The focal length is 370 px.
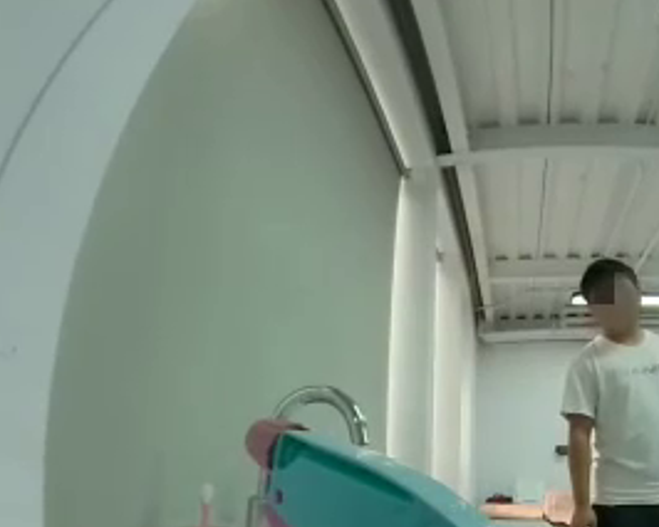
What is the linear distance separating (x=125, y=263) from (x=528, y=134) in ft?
7.634

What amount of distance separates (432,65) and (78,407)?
6.416 ft

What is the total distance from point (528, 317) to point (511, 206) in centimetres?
173.1

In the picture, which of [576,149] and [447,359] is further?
[447,359]

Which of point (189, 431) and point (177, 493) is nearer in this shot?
point (177, 493)

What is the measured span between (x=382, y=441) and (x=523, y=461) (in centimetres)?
310.8

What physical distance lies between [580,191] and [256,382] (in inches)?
112.22

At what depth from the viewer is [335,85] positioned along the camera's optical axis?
1504 millimetres

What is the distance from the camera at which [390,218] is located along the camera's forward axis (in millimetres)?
2020

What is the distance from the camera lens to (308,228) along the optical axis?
116.9 cm

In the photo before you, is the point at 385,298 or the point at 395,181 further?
the point at 395,181

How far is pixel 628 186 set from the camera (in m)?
2.391

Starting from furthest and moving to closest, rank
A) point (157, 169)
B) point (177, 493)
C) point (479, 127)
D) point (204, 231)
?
point (479, 127) > point (204, 231) > point (157, 169) > point (177, 493)

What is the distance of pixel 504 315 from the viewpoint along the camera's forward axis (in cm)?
408.2

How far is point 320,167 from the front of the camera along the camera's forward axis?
4.266 feet

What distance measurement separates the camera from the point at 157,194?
2.195 feet

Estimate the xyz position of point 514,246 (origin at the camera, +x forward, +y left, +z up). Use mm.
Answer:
(3385, -1709, 248)

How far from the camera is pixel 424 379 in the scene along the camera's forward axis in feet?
5.523

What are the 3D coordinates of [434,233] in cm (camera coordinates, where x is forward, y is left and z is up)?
(219.3, -59.6, 19.0)

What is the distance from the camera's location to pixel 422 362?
172.2 cm

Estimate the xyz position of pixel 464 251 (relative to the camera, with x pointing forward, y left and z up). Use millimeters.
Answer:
(3403, -1217, 159)

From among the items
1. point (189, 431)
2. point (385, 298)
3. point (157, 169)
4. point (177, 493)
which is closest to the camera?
point (177, 493)

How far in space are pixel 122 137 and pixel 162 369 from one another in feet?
1.231
